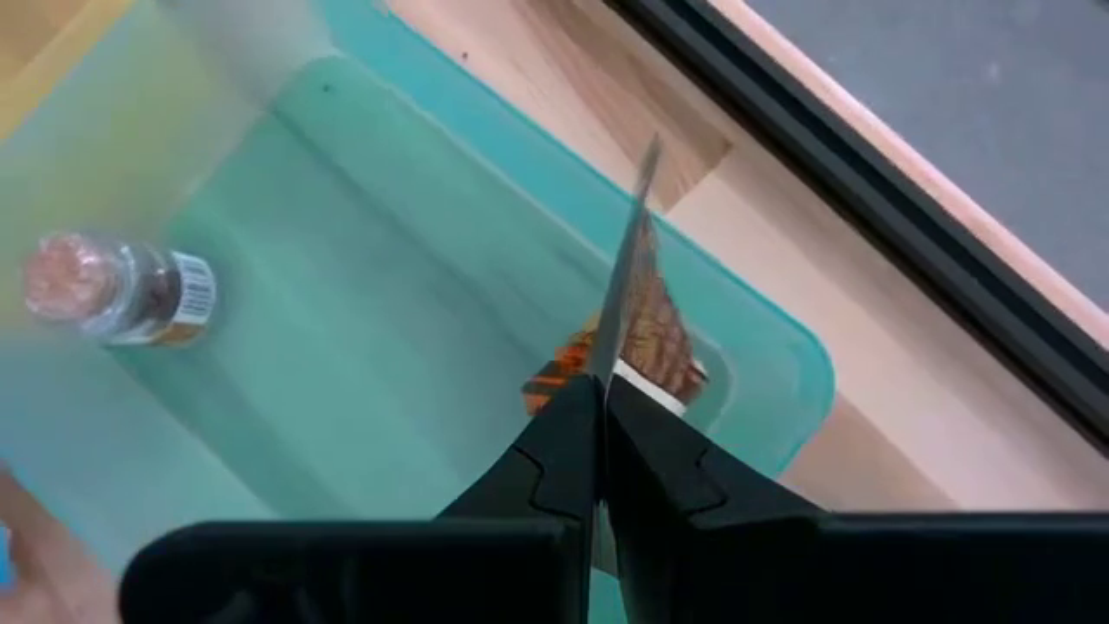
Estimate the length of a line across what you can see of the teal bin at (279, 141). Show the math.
True size ≈ 25.6 cm
Edges: (75, 530), (440, 54)
Size in pixels = √((440 - 75)² + (530 - 54)²) = 600 px
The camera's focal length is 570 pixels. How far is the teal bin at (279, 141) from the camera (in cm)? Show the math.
Distance from the camera = focal length · true size / size in pixels = 570 · 25.6 / 600 = 24.3 cm
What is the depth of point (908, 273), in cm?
22.2
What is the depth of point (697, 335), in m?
0.226
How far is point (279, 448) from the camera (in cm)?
23.4
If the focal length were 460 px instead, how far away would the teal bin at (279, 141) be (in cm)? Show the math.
Distance from the camera = focal length · true size / size in pixels = 460 · 25.6 / 600 = 19.6 cm
